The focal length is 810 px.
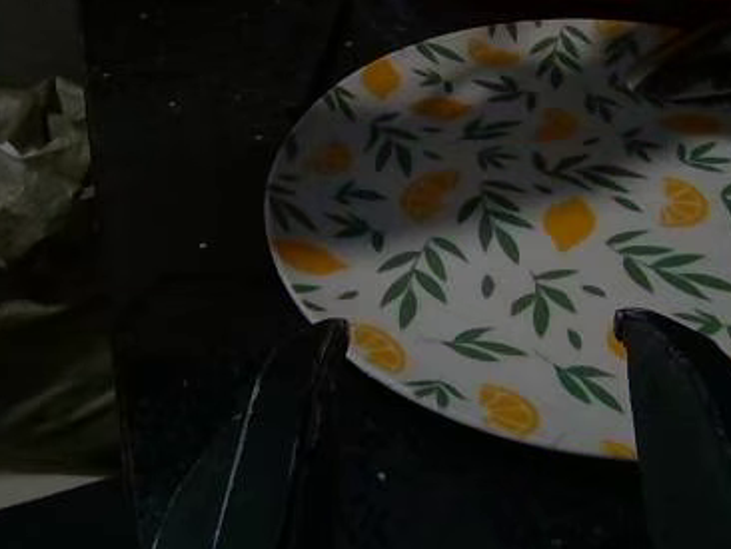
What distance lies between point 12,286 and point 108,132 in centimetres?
62.7

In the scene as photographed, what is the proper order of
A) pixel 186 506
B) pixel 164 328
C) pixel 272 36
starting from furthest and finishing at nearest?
pixel 272 36 > pixel 164 328 > pixel 186 506

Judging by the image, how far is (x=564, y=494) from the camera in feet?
0.557

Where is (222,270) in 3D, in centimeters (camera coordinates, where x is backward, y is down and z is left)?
(-22.9, -0.2, 4.0)

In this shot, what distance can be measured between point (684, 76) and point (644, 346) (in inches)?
7.69

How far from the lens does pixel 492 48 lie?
0.294 m

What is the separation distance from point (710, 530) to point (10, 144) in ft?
2.906

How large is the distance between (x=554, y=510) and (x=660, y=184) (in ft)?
0.379

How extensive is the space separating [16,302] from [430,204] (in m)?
0.724

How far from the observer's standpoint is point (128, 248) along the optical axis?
0.784 feet

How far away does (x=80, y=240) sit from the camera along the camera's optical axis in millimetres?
857

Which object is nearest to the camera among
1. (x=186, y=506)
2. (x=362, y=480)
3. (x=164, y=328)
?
(x=186, y=506)

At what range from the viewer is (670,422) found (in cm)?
9.3

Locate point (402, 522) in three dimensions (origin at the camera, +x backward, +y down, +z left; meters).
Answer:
(-0.166, 0.050, -0.008)

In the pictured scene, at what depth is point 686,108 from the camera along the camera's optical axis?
0.862 feet

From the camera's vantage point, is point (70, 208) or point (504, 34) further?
point (70, 208)

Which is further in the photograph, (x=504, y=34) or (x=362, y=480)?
(x=504, y=34)

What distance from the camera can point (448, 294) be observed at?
8.32 inches

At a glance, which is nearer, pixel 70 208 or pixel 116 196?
pixel 116 196

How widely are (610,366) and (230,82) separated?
18.4 cm

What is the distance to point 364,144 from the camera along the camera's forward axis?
0.261 meters

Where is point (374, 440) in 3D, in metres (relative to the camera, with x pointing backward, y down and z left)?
(-0.182, 0.036, -0.002)

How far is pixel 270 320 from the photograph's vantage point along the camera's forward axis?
0.213 m
